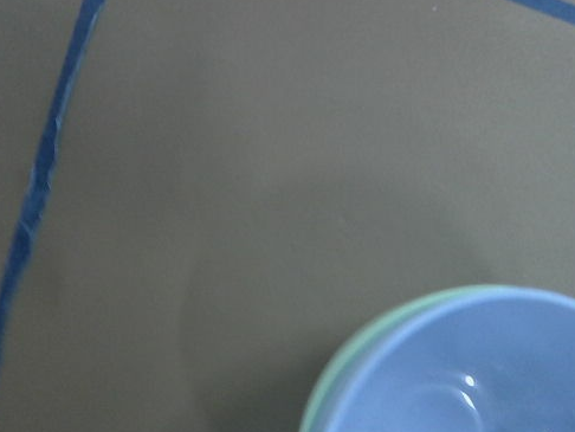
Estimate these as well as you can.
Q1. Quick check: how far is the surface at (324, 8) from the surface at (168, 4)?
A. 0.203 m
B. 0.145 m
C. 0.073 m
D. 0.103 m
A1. C

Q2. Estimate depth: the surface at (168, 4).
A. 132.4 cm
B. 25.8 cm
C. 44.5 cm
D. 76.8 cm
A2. B

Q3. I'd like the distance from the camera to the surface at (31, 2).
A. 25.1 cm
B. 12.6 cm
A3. A

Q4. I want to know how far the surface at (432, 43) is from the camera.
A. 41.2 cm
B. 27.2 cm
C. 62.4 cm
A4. B

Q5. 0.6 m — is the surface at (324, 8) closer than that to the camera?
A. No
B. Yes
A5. B

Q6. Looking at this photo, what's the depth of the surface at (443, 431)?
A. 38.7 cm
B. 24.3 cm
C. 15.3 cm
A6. B

